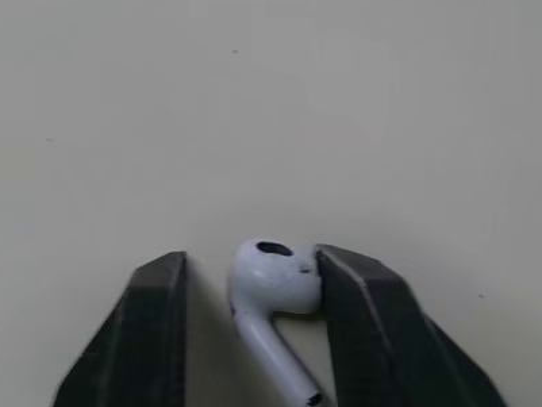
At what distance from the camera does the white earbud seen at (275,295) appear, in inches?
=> 3.6
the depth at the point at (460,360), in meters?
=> 0.070
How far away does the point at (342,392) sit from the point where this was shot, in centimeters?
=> 7.9
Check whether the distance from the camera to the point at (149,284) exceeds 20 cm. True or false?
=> false
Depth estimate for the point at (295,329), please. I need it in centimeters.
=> 9.7
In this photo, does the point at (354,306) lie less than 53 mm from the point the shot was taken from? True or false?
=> false
